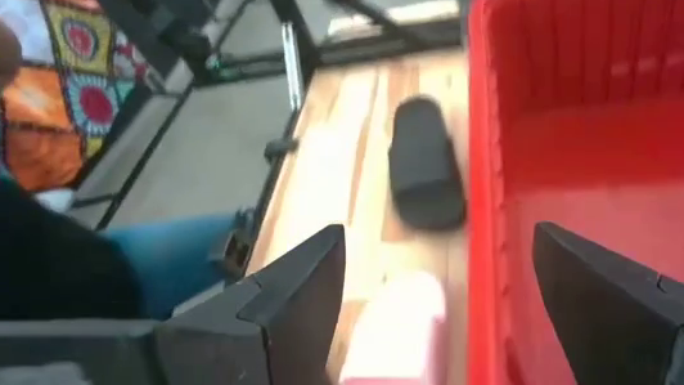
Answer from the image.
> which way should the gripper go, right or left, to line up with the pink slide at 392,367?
left
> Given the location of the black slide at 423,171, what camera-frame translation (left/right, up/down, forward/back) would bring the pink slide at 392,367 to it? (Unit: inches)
1.4 to the right, 7.1 up and 5.7 forward
